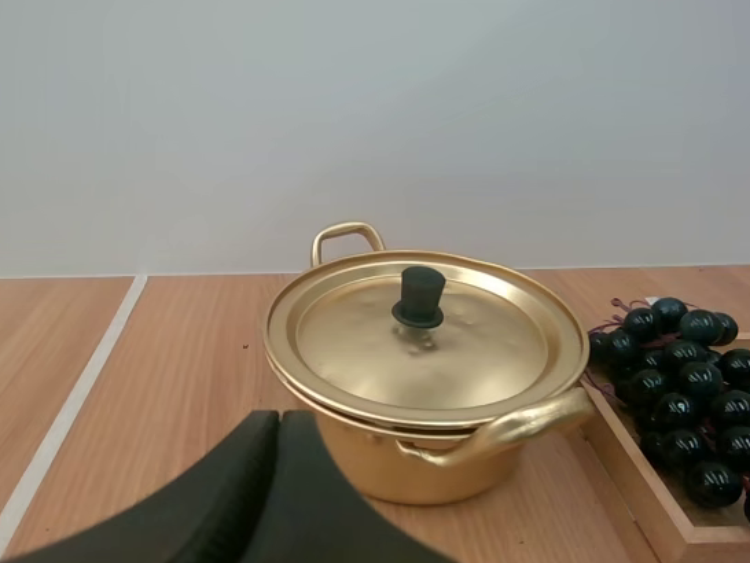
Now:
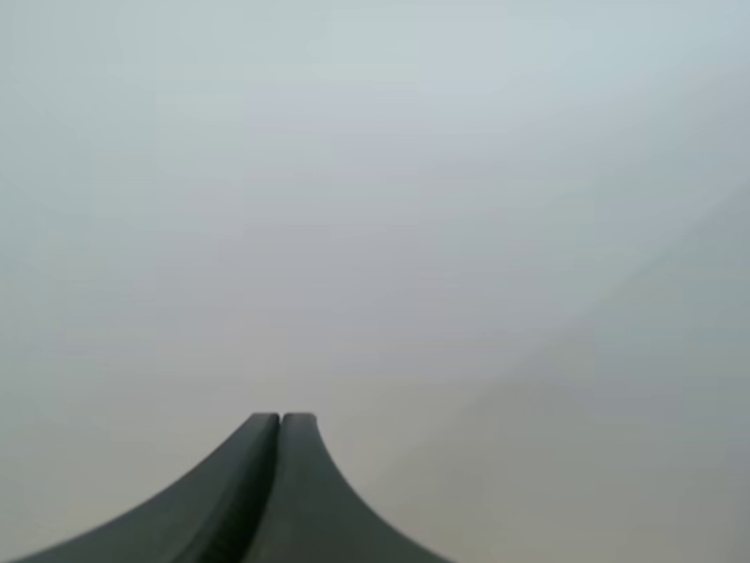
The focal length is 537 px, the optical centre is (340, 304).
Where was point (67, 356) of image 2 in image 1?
out of view
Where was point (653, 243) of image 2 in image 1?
out of view
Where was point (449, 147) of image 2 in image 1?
out of view
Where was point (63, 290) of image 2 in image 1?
out of view
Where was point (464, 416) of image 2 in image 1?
[533, 13]
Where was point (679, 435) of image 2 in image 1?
out of view
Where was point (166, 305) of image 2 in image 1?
out of view
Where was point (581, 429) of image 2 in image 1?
[691, 44]
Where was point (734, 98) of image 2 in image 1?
out of view
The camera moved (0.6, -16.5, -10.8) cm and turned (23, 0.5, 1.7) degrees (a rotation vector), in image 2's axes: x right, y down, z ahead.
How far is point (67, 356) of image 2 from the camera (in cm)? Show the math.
Match in image 1: out of view, so can't triangulate
Depth ≈ 51.5 cm
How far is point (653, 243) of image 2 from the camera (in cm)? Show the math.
Match in image 1: out of view, so can't triangulate
Depth ≈ 53.8 cm
